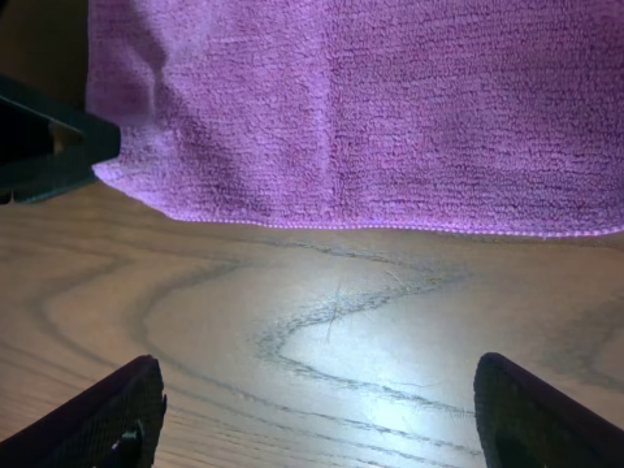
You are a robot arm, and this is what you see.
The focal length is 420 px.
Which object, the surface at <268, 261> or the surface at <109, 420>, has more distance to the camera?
the surface at <268, 261>

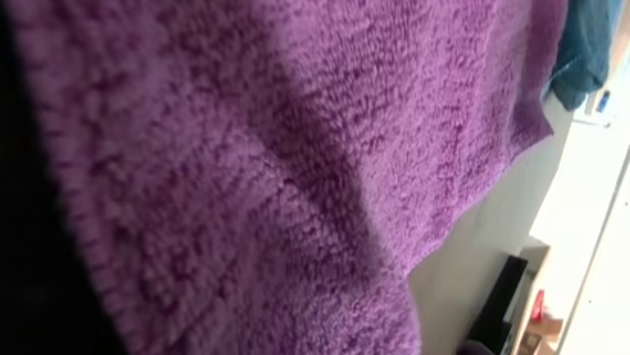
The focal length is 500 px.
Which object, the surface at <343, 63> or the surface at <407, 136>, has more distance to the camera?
the surface at <407, 136>

